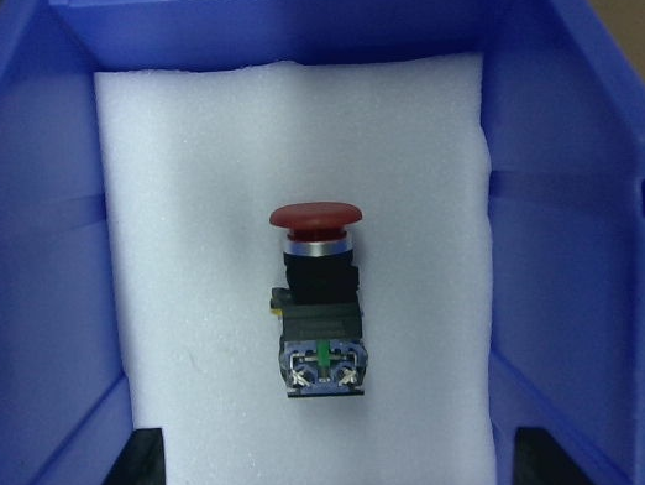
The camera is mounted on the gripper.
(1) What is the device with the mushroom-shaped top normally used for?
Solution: It is normally pressed by hand to stop a machine, often in an emergency.
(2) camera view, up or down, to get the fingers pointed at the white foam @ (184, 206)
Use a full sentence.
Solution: For the jaws to point directly at the white foam @ (184, 206), the camera frame direction is up.
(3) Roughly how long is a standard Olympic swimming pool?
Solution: About 50 metres
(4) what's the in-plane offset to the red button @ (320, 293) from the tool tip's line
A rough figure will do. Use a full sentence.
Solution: Aiming the tool tip at the red button @ (320, 293) without moving forward requires 4 millimetres left and 25 millimetres up.
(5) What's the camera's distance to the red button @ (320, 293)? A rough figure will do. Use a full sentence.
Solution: Seen from the camera, the red button @ (320, 293) lies at a depth of 235 millimetres.
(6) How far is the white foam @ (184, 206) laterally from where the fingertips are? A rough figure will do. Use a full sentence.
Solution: The left/right gap between the gripper fingers and the white foam @ (184, 206) measures 64 millimetres left.
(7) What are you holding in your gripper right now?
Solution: Nothing
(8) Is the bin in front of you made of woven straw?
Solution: No, it isn't.
